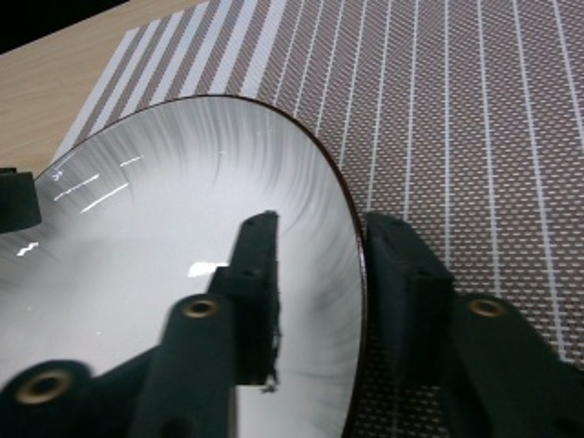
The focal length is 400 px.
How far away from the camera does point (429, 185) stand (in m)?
0.13

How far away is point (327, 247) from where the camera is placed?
103mm

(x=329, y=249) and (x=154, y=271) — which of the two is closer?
(x=329, y=249)

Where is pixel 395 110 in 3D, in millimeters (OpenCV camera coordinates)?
(41, -43, 157)

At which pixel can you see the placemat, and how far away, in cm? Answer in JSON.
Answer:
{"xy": [493, 110], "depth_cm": 13.9}

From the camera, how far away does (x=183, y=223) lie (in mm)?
171

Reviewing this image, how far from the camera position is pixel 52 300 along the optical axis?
0.17 m

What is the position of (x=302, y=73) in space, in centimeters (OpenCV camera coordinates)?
(0.5, -7.1, 19.4)

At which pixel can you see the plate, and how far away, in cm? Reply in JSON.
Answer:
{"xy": [166, 199], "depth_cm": 17.6}

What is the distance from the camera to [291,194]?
0.413 ft

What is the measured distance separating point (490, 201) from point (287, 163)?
0.06 metres

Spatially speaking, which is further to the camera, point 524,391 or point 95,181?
point 95,181

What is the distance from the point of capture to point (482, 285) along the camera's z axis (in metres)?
0.11

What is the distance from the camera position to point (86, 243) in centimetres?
18.3

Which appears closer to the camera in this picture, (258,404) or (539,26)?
(258,404)

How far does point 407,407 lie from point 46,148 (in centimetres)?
27.5

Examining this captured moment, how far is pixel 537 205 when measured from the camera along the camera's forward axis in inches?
4.60

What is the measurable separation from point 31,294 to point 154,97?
131 mm

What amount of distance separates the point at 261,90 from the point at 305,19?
0.175ft
